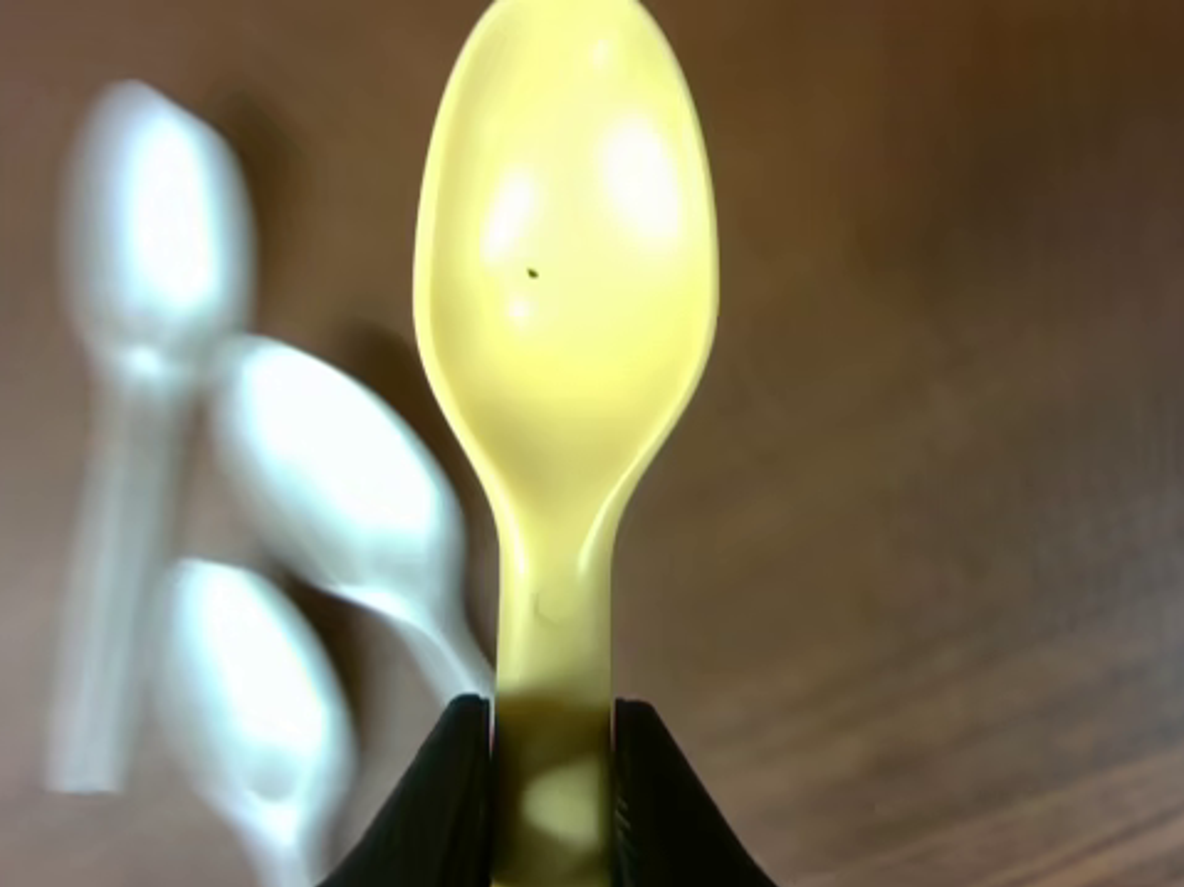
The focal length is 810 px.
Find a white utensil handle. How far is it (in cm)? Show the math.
Position in the image: (144, 403)
Endpoints: (82, 793), (151, 373)
Apparent size = sqrt((151 - 82)^2 + (793 - 373)^2) = 426 px
Actual size: about 10.1 cm
Distance from the camera = focal length * actual size / apparent size = 810 * 10.1 / 426 = 19.2 cm
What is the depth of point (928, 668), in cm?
14.5
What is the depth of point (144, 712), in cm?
18.4
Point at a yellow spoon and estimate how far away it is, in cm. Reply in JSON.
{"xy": [567, 231], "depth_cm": 9.9}
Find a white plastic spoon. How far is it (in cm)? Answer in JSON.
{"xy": [253, 712], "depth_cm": 17.6}
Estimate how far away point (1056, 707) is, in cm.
14.0
